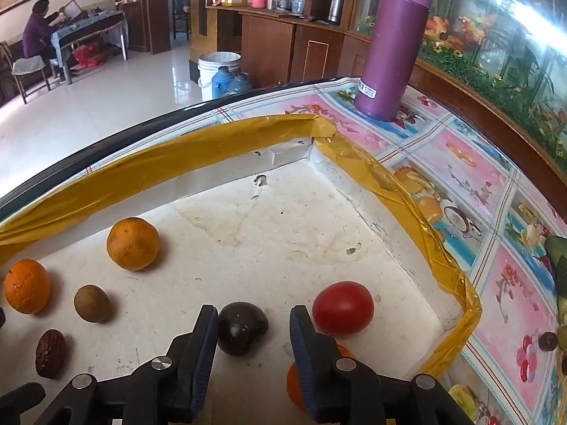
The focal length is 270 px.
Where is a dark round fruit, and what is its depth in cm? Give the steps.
Position in the image: (242, 333)
Opposite edges: (243, 301), (243, 355)
Size in the image = 355 - 301 = 54 px
Physical size ≈ 2.7 cm
Depth = focal length * physical size / size in the image = 270 * 2.7 / 54 = 13.5 cm
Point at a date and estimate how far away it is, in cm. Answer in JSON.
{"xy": [50, 352], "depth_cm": 11.0}
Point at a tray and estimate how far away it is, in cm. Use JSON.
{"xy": [254, 222], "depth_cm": 18.4}
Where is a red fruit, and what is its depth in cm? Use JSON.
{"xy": [343, 308], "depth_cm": 12.7}
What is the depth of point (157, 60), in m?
2.54
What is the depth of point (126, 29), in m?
2.35
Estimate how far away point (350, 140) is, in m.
0.17
